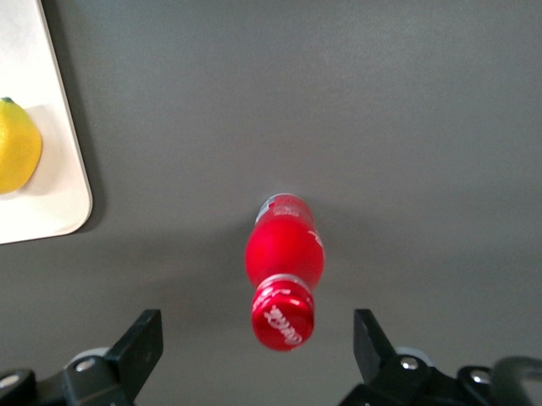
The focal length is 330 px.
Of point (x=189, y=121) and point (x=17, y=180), point (x=189, y=121) is lower.
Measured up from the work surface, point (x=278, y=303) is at 7.3 inches.
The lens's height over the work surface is 12.1 inches.
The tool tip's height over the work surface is 6.5 inches.
